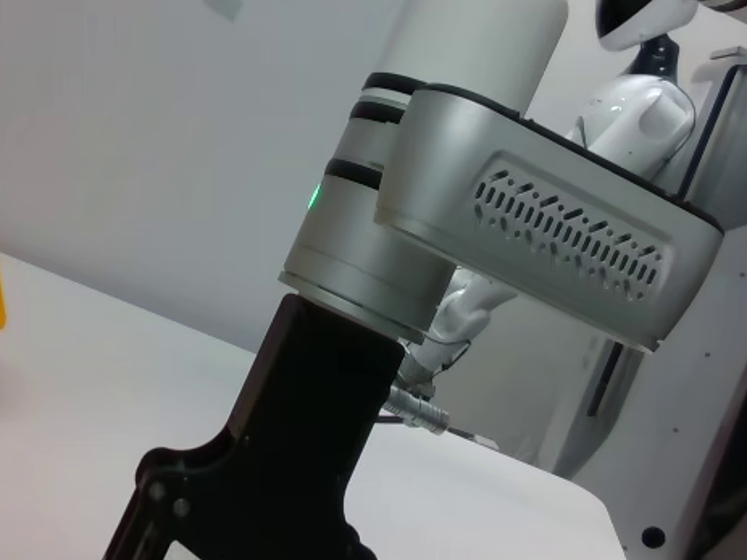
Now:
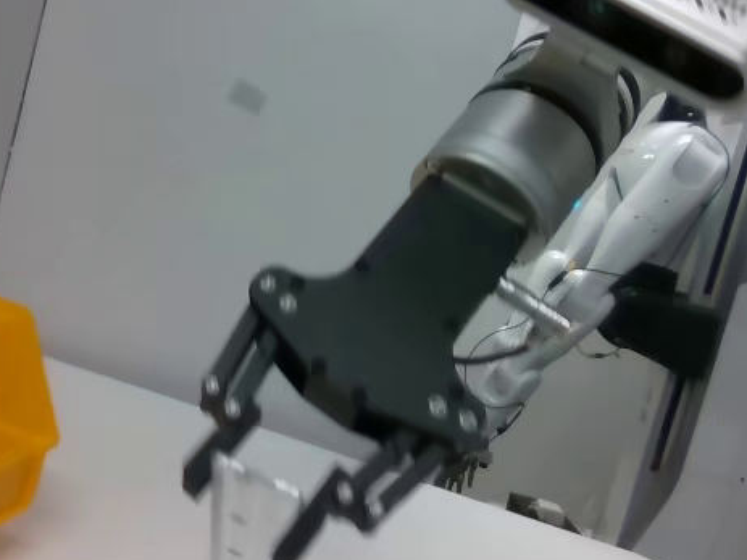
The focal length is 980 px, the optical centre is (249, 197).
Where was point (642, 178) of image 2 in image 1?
[608, 129]
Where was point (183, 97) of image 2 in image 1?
out of view
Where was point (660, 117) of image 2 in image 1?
[631, 69]
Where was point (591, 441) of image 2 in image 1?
[532, 384]
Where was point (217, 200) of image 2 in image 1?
[184, 106]
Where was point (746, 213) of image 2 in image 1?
[706, 171]
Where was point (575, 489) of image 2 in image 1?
[512, 430]
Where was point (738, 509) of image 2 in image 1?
[669, 457]
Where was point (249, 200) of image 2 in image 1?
[217, 108]
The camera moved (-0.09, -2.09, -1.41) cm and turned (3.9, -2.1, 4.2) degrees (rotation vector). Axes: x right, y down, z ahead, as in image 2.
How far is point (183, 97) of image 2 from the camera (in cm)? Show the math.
In image 1: out of view, so can't triangulate
Depth by eye: about 85.3 cm
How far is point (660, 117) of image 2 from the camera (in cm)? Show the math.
In image 1: (631, 69)
Lens distortion: small
Corrected for the turn = (631, 69) rotated by (-3.9, 2.1, -4.2) degrees = (662, 106)
Disparity in y = 106 - 117 = -11 px
Pixels from centre = 106 - 197 = -91 px
Depth = (focal length * move down - pixels from centre * move ahead) / disparity = (980 * (-2.09) - (-91) * (-1.41)) / (-11) = (-2048.2 - 128.31) / (-11) = -2176.51 / (-11) = 197.9 cm
